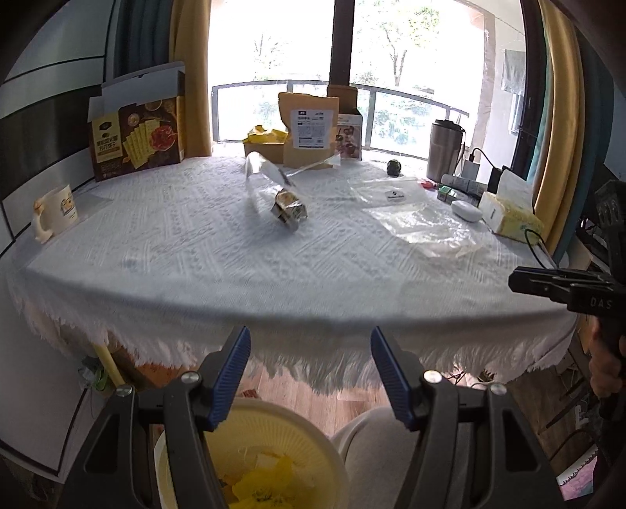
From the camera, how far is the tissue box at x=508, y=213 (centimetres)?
~29.5 centimetres.
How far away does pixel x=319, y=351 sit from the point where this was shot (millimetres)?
~205 millimetres.
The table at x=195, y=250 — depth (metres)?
~0.258 metres.
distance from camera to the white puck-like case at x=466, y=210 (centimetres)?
~35.2 centimetres.
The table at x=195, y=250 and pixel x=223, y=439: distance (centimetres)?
~24.9 centimetres.
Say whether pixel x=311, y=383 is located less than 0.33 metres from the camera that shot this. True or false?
True.
